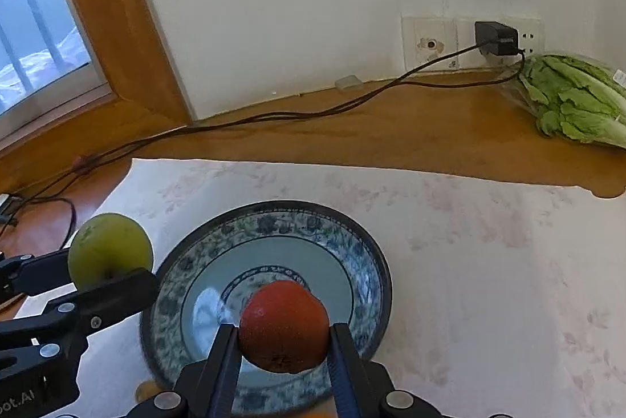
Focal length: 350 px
Please check if the red fruit at (284, 326)'s width goes beyond 1.3 centimeters. Reply YES or NO.
YES
What distance is the red fruit at (284, 326) from the camera at (cm)?
10.9 centimeters from the camera.
